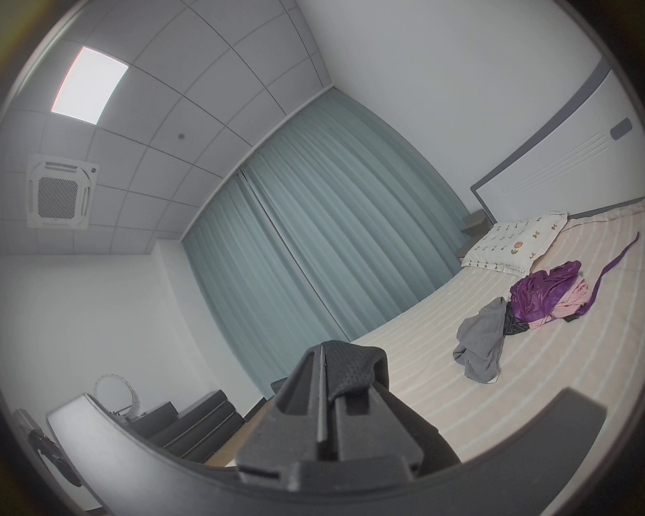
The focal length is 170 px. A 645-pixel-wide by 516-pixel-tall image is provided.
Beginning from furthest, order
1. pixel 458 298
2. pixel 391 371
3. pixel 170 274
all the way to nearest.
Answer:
1. pixel 170 274
2. pixel 458 298
3. pixel 391 371

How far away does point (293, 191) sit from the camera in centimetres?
184.0

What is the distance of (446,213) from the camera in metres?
1.391

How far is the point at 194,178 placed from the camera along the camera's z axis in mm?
1780

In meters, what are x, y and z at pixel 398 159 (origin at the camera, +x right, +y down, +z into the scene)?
(0.762, -0.987, 1.509)

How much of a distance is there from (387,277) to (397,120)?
1.527 metres

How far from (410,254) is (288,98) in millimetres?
2222

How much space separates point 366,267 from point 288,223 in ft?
3.079

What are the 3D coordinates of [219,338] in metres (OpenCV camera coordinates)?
(-1.466, 1.145, 2.130)

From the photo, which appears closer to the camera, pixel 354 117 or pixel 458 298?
pixel 458 298

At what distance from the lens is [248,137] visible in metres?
1.809

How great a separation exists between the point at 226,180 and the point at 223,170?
15.5 centimetres

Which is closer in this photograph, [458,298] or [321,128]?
[458,298]

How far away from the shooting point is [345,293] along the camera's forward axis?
66.14 inches

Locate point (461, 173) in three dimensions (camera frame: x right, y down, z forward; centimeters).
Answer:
(114.1, -69.2, 109.2)

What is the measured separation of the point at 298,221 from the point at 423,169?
138.4cm

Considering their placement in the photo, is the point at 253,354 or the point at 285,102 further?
the point at 253,354

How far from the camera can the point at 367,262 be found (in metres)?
1.615

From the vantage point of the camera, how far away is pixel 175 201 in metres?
1.853

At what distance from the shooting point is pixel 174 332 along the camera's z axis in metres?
1.873

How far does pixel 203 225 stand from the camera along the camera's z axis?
2.312 m

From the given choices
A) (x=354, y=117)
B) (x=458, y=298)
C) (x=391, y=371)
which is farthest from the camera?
(x=354, y=117)

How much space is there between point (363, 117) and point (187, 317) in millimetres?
3310
